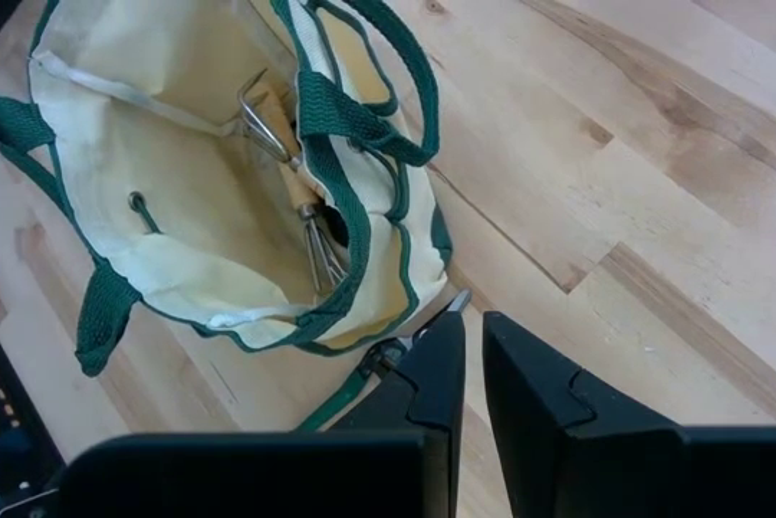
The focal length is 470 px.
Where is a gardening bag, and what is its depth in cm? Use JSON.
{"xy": [165, 187], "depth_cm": 25.3}
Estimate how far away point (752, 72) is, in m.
0.260
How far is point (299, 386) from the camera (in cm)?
31.6
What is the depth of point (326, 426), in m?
0.308
